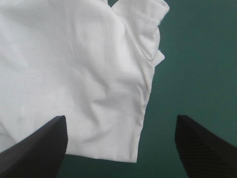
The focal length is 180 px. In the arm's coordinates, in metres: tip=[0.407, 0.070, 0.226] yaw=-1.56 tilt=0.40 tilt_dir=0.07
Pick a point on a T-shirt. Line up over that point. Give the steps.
T-shirt: at (74, 74)
Going straight down, the gripper lands at: (120, 106)
Offset right in the picture ≈ -0.069 m
Offset up in the picture ≈ 0.045 m
Picture right, in the arm's axes = (cos(yaw), sin(yaw)) = (cos(-1.56), sin(-1.56)) = (0.011, -1.000)
Picture up, in the arm's axes = (-sin(yaw), cos(yaw)) = (1.000, 0.011)
Move = offset right × picture right + offset up × picture up = -0.069 × (0.011, -1.000) + 0.045 × (1.000, 0.011) = (0.044, 0.069) m
New position = tip + move = (0.407, 0.070) + (0.044, 0.069) = (0.451, 0.139) m
Length of the move = √(0.044² + 0.069²) = 0.082 m
Lined up to begin with (within 0.02 m)? 0.082 ≥ 0.02, so no
